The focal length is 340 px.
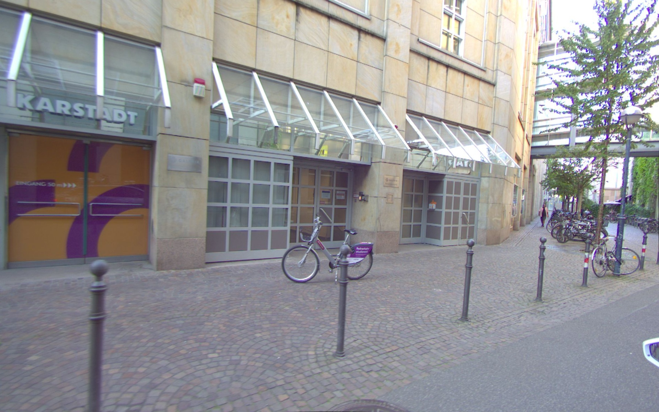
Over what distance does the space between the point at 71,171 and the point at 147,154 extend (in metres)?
1.28

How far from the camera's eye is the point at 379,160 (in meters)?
8.99

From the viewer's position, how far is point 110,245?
654cm

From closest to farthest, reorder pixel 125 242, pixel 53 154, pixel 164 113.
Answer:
pixel 164 113
pixel 53 154
pixel 125 242

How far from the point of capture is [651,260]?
10352 mm

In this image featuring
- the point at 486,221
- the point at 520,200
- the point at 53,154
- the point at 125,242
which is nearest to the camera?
the point at 53,154

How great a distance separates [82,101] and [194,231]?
2.69 m

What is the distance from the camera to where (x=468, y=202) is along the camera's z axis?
1211 centimetres

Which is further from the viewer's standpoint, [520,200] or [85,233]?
[520,200]

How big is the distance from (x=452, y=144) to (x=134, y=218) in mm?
8277

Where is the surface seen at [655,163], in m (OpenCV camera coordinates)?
(31.92, -4.23, 33.33)

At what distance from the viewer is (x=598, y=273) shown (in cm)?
808

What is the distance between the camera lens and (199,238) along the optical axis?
255 inches

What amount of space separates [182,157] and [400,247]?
21.3 ft

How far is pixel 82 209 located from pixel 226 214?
2.54 m

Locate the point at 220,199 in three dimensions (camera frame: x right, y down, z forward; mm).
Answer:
(-2357, -181, 7122)

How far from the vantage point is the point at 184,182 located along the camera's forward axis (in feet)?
20.5

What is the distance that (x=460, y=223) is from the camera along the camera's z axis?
11933 millimetres

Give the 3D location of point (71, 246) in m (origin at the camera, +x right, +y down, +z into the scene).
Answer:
(-4.78, 0.67, 6.21)

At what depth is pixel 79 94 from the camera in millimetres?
4922

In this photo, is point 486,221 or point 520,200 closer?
point 486,221

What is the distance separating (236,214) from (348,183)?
365cm
